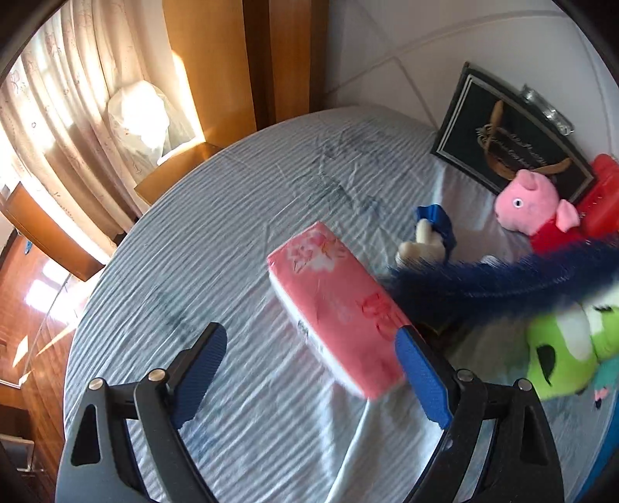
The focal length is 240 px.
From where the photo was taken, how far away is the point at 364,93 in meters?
0.411

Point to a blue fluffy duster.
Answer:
(495, 283)

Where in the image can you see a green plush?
[569, 348]

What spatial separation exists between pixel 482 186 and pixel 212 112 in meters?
0.650

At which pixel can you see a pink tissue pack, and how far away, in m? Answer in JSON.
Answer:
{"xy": [341, 306], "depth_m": 0.133}

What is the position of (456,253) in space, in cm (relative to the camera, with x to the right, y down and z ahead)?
(18.0, -1.0, 25.0)

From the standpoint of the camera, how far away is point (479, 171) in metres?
0.296

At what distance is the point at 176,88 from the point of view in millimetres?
636

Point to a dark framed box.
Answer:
[507, 136]

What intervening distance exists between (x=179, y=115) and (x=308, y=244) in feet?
3.313

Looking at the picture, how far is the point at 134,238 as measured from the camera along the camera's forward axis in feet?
0.828

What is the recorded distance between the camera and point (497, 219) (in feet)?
0.919

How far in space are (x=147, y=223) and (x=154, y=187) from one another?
0.392 meters

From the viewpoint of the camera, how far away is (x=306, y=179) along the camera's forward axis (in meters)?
0.296

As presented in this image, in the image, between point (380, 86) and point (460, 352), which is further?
point (380, 86)

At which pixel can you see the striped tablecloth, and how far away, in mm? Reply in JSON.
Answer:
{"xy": [240, 217], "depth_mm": 267}

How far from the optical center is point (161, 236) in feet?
0.834

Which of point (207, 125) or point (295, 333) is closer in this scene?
point (295, 333)

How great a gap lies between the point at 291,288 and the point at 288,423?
0.417 feet

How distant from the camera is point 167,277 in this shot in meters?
0.230

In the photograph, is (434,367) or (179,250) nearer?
(434,367)

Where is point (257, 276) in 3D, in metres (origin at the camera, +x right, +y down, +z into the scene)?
(-0.051, 0.014, 0.233)
